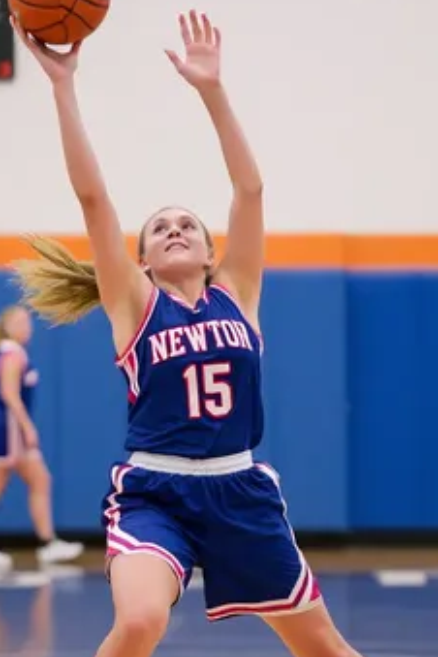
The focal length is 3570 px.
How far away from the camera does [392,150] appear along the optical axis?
2679cm

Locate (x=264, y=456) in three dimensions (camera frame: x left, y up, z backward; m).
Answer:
(-0.34, -0.94, -26.30)

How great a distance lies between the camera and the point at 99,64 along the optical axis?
87.8ft

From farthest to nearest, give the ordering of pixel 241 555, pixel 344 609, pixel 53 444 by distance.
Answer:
pixel 53 444
pixel 344 609
pixel 241 555

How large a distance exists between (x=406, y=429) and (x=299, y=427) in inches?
34.4

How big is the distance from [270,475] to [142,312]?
20.7 inches

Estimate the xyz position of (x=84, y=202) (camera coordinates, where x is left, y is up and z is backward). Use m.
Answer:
(0.33, 0.31, -8.87)

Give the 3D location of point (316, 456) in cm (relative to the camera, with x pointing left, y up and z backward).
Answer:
(-73, -95, -2645)

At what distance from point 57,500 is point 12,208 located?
2.26 m

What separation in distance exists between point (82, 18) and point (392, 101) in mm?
16771

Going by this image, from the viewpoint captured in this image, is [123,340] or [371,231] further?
[371,231]

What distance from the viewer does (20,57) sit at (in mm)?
26701

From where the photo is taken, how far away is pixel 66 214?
26.7 metres

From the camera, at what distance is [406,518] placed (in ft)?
87.7

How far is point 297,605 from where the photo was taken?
8.74 meters

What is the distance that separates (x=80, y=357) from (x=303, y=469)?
1876 mm

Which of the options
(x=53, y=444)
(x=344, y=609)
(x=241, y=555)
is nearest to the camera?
(x=241, y=555)

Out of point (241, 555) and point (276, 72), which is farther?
point (276, 72)

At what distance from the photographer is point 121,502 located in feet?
29.3

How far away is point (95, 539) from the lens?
1050 inches

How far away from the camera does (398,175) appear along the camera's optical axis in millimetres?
26760

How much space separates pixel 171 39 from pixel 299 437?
10.3ft
